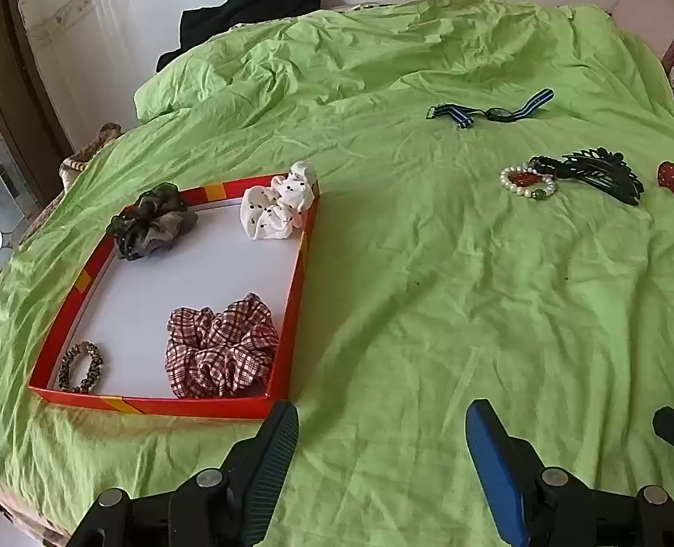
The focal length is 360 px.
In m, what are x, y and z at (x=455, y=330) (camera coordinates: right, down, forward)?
(0.081, 0.038, 0.233)

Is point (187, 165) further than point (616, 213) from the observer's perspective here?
Yes

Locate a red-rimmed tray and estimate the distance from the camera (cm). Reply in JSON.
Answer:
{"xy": [293, 298], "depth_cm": 25.6}

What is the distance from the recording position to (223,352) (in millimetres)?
215

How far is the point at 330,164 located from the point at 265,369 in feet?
0.984

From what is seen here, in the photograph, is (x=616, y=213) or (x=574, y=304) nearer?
(x=574, y=304)

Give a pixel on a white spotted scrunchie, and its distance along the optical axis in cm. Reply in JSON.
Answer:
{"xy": [278, 211], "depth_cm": 31.5}

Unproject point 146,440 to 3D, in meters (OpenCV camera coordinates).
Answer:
(-0.130, 0.104, 0.194)

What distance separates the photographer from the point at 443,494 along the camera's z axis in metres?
0.160

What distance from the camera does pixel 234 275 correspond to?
1.024 ft

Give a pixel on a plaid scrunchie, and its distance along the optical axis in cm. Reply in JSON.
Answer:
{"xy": [220, 345], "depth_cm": 22.4}

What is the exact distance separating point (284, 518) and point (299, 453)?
4.2 centimetres

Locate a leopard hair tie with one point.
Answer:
(81, 368)

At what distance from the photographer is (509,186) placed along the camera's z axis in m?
0.351

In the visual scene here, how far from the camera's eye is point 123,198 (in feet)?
1.568

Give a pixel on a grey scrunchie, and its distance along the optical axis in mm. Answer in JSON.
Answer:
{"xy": [153, 222], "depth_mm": 352}

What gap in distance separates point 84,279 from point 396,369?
35.0 centimetres

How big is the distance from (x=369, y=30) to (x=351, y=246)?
486mm

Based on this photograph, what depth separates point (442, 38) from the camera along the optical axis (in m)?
0.524

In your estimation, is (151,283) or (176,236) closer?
(151,283)

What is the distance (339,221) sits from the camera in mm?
351

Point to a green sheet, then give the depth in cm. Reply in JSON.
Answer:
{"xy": [445, 304], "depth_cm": 25.3}

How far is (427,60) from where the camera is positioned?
547 millimetres
